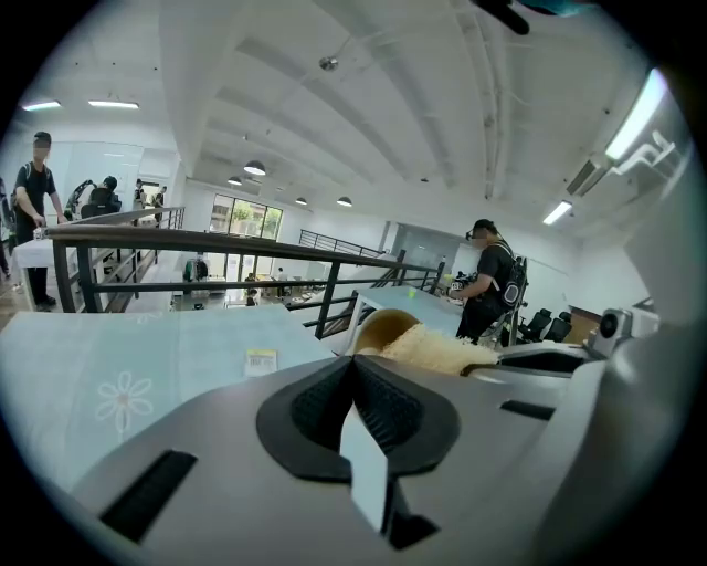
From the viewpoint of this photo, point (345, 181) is 5.95 metres away.
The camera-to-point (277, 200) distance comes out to 5.76 metres.
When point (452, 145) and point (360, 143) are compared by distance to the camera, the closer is point (452, 145).
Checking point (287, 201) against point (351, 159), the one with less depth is point (351, 159).
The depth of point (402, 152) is 3.48 metres.
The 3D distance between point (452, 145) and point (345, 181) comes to 4.22 metres.
